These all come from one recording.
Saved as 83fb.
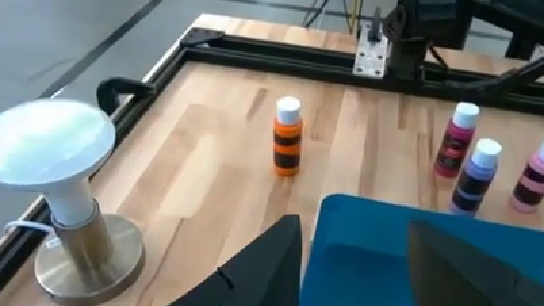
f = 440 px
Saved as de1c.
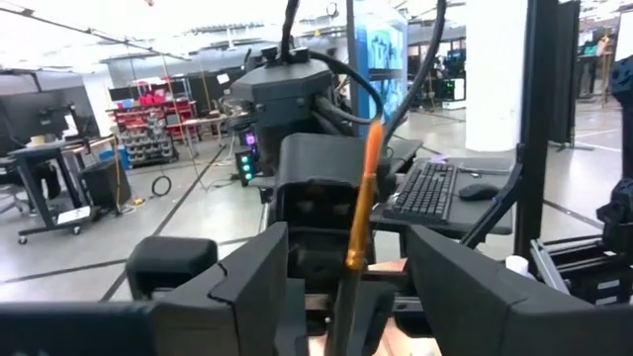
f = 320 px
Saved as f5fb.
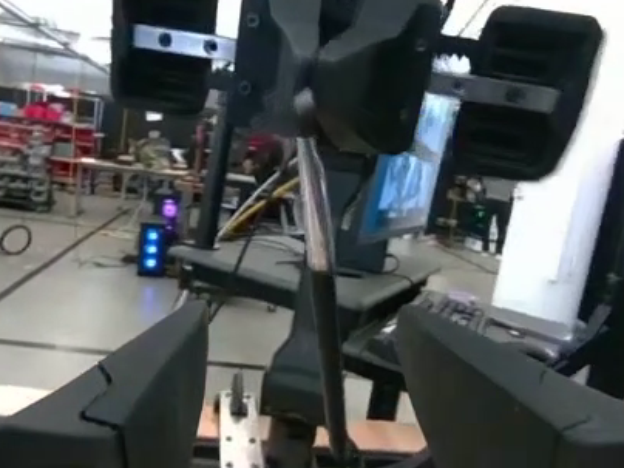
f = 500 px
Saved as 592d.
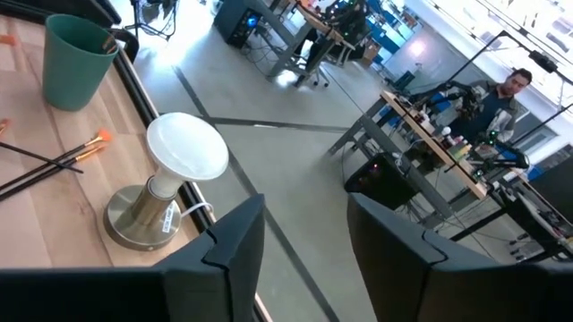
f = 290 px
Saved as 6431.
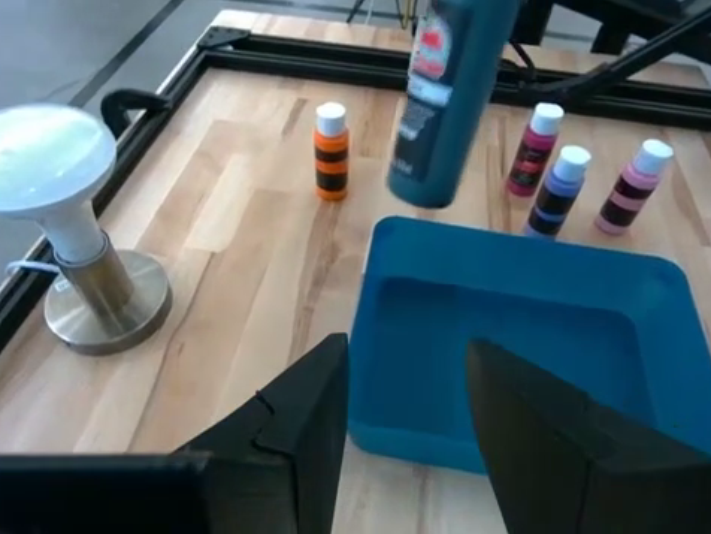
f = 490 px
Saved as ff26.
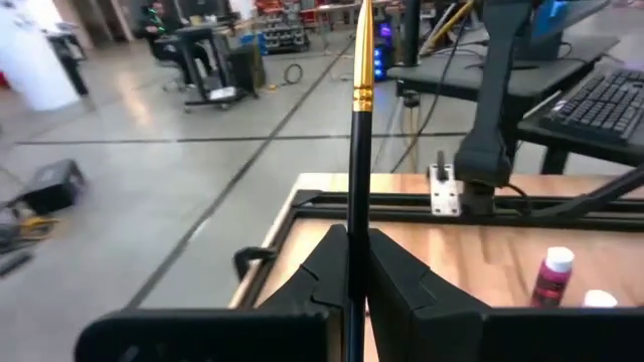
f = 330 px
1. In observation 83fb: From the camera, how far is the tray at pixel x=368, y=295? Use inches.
16.7 in.
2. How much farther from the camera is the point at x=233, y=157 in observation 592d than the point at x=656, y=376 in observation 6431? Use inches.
66.6 in.
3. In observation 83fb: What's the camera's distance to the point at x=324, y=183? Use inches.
21.5 in.
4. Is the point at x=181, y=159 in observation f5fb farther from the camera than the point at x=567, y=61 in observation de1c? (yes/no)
Yes.
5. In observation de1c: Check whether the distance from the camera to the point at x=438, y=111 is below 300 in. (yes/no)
Yes.
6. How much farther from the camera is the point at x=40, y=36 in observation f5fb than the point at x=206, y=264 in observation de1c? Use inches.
180.8 in.
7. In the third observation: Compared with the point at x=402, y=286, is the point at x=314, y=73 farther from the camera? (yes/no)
No.
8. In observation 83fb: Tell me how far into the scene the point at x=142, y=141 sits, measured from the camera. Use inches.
23.7 in.
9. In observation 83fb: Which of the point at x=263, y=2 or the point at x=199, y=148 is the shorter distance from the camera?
The point at x=199, y=148.
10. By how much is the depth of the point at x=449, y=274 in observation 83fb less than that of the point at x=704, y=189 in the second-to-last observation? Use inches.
18.7 in.
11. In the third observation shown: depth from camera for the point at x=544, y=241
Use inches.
151.6 in.
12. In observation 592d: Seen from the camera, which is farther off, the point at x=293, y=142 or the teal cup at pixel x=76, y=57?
The point at x=293, y=142.
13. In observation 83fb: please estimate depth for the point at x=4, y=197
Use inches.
66.6 in.
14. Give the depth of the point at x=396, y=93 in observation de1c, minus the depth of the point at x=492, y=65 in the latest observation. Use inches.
25.8 in.
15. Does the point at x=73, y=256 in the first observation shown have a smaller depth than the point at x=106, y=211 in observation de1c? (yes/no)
Yes.
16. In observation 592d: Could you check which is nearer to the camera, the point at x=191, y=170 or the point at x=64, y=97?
The point at x=191, y=170.
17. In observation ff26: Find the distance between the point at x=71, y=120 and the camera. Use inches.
169.9 in.
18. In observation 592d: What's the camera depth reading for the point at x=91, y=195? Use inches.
15.3 in.
